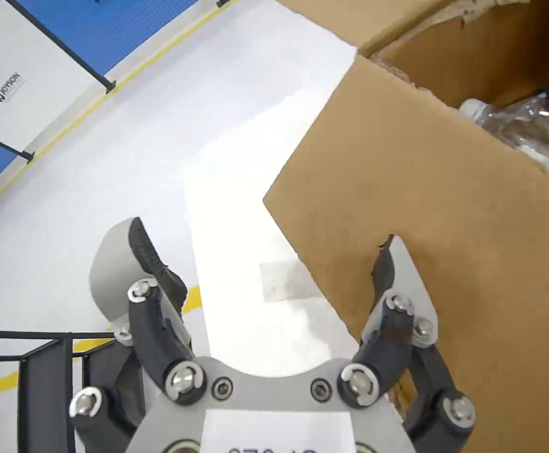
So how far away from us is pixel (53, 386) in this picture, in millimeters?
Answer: 758 millimeters
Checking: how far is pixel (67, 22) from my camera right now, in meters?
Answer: 1.753 meters
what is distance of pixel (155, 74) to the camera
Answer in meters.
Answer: 2.020 meters
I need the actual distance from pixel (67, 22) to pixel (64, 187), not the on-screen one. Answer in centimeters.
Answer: 143.1 centimeters
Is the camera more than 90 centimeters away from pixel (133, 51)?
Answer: Yes
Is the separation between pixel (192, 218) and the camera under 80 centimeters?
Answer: Yes
